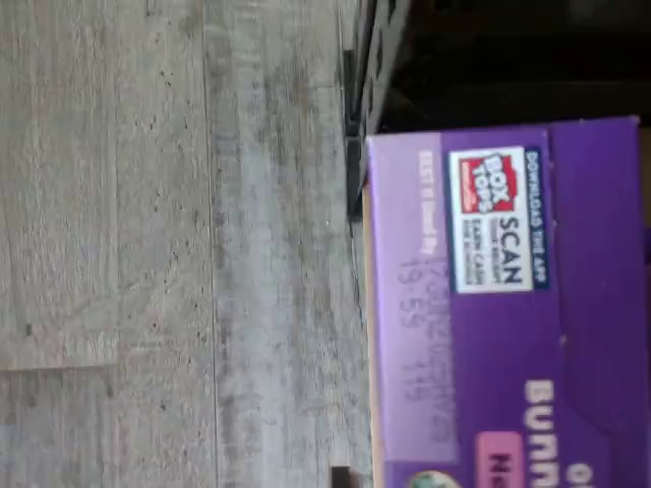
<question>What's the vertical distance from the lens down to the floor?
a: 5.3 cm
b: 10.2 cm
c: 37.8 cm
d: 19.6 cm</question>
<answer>c</answer>
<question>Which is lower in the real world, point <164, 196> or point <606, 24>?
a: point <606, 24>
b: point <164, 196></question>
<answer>b</answer>
